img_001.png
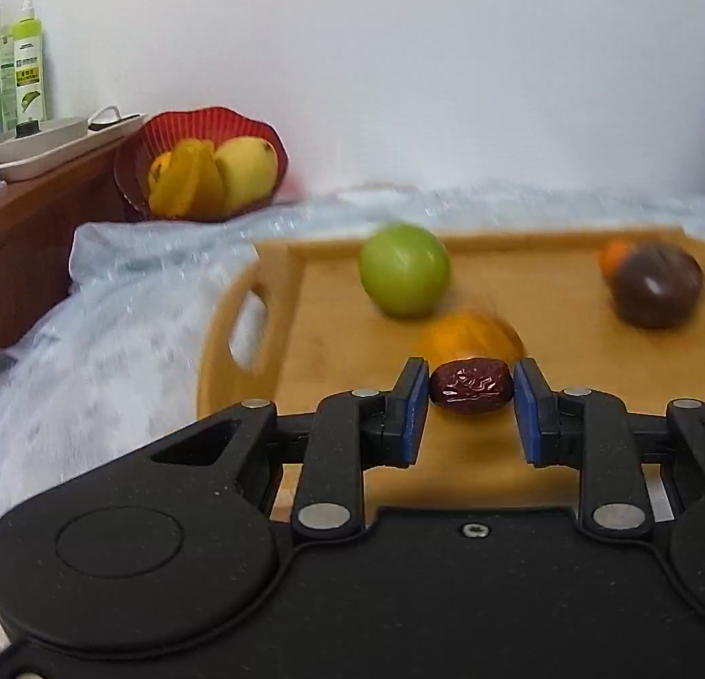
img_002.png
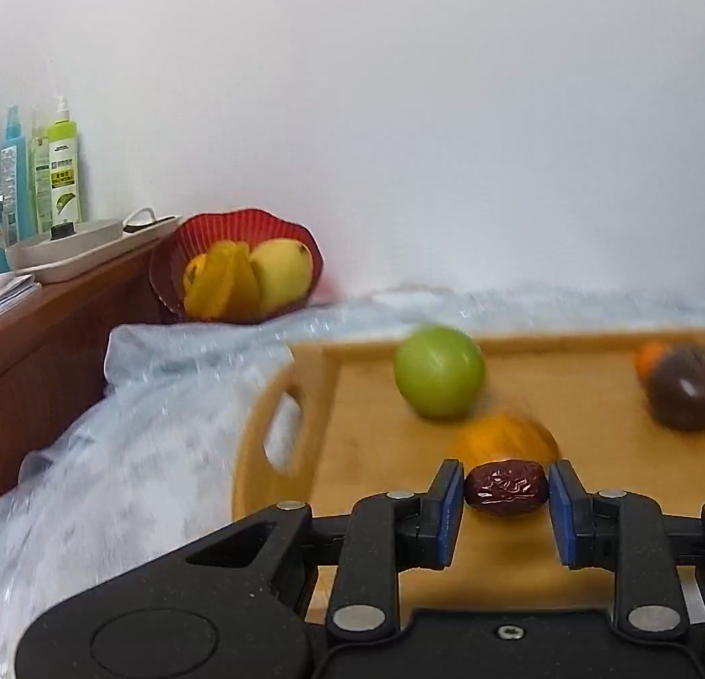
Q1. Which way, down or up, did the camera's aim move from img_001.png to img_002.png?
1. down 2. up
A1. 2.

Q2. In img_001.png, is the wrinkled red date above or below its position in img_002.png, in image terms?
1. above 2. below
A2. 1.

